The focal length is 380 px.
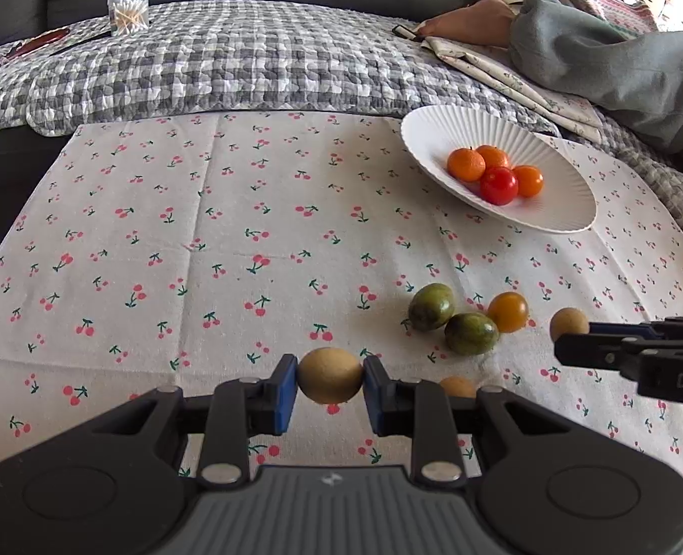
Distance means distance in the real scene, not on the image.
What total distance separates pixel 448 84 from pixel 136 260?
429mm

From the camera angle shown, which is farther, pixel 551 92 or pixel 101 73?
pixel 551 92

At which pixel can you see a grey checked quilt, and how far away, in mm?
(235,63), 375 mm

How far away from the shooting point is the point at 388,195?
319 mm

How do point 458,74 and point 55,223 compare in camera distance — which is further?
point 458,74

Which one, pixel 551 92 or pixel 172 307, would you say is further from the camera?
pixel 551 92

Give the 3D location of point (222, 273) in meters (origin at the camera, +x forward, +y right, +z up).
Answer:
(0.245, -0.081, 0.003)

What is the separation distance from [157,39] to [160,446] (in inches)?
20.51

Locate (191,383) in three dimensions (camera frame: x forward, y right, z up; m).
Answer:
(0.191, -0.083, -0.060)

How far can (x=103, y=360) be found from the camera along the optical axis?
0.188 meters

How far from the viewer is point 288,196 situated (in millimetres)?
305

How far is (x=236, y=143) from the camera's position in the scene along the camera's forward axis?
1.144 feet

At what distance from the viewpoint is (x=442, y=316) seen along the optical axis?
222mm

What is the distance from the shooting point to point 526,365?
0.228 meters

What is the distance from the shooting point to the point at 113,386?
18.0 centimetres

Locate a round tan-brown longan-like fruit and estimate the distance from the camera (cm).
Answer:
(330, 375), 13.2 cm

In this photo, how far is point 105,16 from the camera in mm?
600

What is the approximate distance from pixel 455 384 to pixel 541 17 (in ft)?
1.966

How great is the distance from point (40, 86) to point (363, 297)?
1.607 ft
